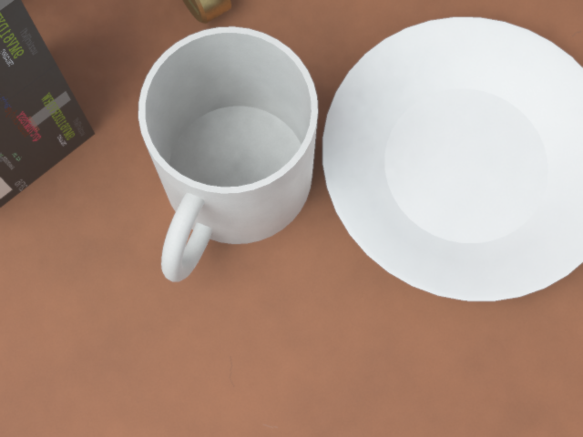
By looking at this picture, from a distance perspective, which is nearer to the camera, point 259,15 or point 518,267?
point 518,267

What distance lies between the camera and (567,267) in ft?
1.566

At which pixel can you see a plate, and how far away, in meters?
(462, 158), 0.513 meters

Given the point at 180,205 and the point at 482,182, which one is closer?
the point at 180,205

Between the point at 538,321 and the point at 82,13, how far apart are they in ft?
1.039

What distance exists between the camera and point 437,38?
517mm

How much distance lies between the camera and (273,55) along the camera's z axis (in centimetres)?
44.5

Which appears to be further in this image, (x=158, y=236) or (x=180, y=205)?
(x=158, y=236)

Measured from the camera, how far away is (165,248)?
1.397 feet

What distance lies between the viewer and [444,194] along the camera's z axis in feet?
1.665

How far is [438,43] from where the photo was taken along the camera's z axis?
1.700ft

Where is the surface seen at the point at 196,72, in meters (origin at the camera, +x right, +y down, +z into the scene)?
(-0.049, -0.075, 0.466)

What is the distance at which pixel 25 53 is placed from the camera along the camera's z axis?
40.5 cm

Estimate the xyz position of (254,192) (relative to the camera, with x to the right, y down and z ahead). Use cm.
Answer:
(-1.7, -1.2, 41.8)

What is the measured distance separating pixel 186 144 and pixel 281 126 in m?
0.055

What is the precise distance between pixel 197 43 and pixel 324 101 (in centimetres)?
11.1

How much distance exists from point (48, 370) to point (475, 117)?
274mm

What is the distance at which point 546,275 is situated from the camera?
478 mm
